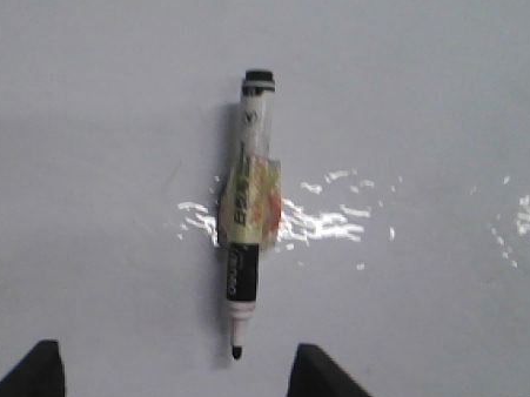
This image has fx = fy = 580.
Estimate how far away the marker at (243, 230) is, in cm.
26.8
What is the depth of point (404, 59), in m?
0.289
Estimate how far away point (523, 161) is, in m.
0.296
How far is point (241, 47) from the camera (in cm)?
28.3
